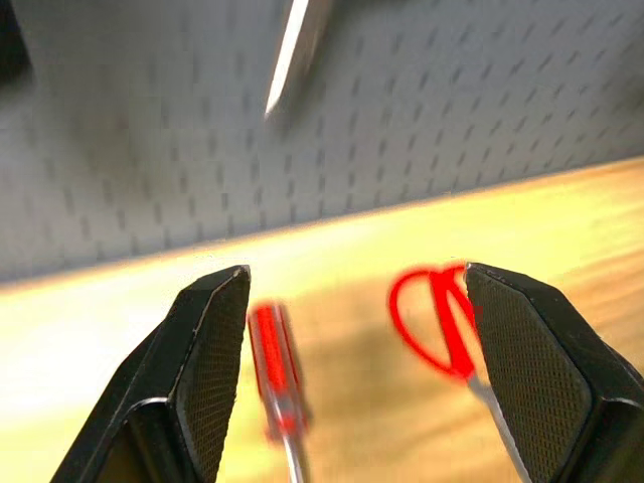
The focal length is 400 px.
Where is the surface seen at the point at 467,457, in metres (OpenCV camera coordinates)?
(0.076, 0.113, 0.206)

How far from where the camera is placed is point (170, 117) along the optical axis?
0.250 m

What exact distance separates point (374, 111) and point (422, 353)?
0.170 metres

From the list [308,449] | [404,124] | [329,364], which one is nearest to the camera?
[308,449]

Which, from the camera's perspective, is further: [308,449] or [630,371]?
[308,449]

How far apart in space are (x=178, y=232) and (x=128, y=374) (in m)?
0.267

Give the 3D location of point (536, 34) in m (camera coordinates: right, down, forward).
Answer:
(0.149, -0.146, 0.272)

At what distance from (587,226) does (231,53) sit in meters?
0.306

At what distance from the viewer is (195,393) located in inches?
2.64

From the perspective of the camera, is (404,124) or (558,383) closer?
(558,383)

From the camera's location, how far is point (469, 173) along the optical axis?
0.355 meters

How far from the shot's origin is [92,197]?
276 mm

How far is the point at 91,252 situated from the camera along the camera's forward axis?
0.307 meters

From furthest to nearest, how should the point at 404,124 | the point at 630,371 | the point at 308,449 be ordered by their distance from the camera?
the point at 404,124, the point at 308,449, the point at 630,371

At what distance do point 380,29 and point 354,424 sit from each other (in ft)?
0.769

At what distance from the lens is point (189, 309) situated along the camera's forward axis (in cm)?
7.6

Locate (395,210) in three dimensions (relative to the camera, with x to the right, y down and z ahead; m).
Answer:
(0.065, -0.029, 0.351)

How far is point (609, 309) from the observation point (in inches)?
10.65

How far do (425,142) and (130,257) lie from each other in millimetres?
254

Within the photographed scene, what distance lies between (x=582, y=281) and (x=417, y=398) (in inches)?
6.35

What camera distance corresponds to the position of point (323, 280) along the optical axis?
0.296 m

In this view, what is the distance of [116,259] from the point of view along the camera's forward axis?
31.7 cm

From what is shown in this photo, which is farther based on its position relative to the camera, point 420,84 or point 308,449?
point 420,84
